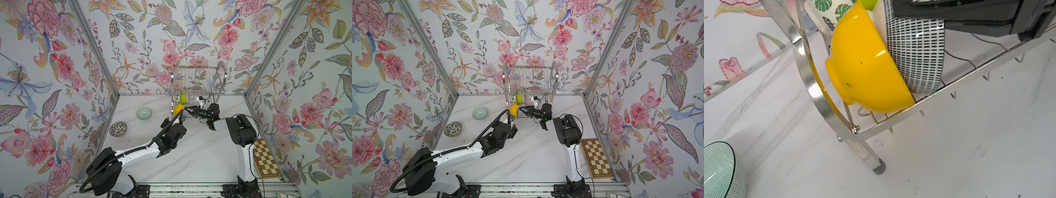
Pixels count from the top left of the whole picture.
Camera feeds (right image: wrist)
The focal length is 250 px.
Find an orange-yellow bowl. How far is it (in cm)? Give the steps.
Location: (866, 69)
Opposite edges: (837, 24), (885, 114)
Size in pixels = √((885 - 837)² + (114 - 24)²) = 102 px
Physical size ≈ 8.9 cm
Depth = focal length · physical size / size in pixels = 250 · 8.9 / 102 = 21.8 cm
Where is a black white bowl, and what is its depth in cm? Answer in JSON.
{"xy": [915, 49], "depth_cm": 19.5}
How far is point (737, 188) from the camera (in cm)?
31.4
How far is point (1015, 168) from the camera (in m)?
0.234
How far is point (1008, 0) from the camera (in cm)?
14.8
